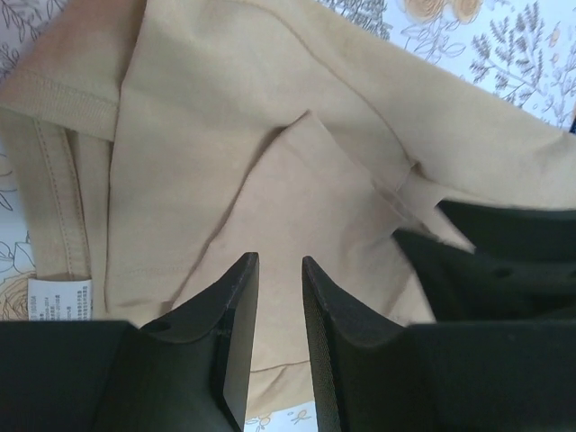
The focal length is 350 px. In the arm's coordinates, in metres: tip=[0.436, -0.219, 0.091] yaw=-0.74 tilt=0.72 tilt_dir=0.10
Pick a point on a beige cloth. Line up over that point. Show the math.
Beige cloth: pixel (194, 85)
Going straight down, the gripper lands at: (218, 213)
Offset right in the picture ≈ -0.009 m
Offset up in the picture ≈ 0.070 m
Picture right, in the arm's axes = (cos(yaw), sin(yaw)) = (cos(-0.74), sin(-0.74)) = (0.738, -0.674)
Picture up, in the arm's axes = (-sin(yaw), cos(yaw)) = (0.674, 0.738)
Move = offset right · picture right + offset up · picture up = -0.009 · (0.738, -0.674) + 0.070 · (0.674, 0.738) = (0.041, 0.058) m
Goal = tip + move = (0.436, -0.219) + (0.041, 0.058) = (0.477, -0.161) m
Length of the move = √(0.041² + 0.058²) = 0.071 m
Already lined up (within 0.02 m)? 0.071 ≥ 0.02, so no
